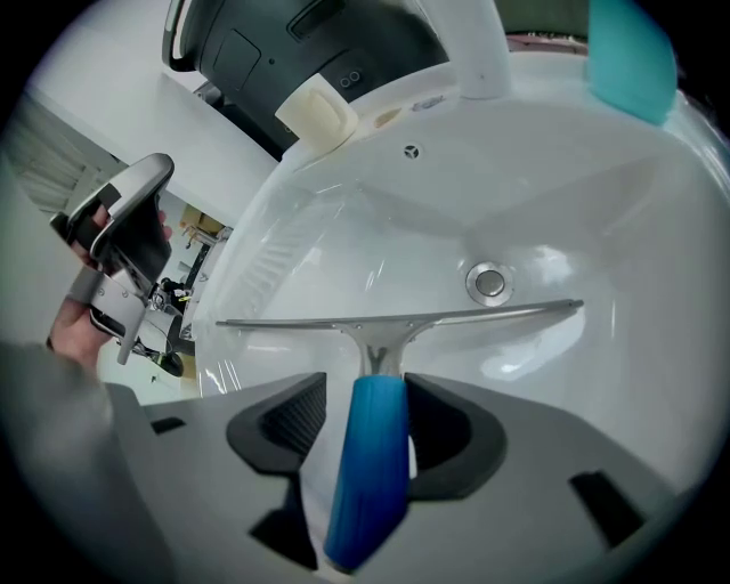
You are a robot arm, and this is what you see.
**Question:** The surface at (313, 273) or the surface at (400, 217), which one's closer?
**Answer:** The surface at (400, 217).

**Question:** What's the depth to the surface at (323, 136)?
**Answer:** 18.5cm.

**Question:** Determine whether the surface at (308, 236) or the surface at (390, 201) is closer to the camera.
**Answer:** The surface at (390, 201).

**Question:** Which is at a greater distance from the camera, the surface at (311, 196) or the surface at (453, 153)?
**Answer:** The surface at (311, 196).

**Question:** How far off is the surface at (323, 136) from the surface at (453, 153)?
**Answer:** 17.0cm.

